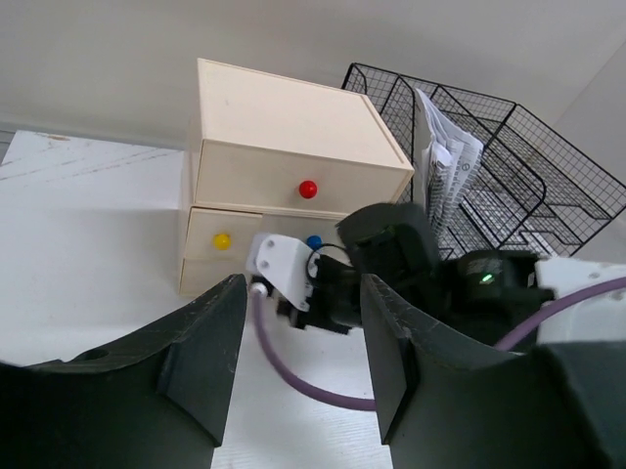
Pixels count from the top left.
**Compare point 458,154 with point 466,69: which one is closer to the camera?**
point 458,154

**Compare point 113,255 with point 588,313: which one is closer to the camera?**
point 588,313

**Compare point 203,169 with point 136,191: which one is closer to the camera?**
point 203,169

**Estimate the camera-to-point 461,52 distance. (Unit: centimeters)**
around 72.7 cm

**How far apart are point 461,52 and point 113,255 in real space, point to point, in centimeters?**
around 70.2 cm

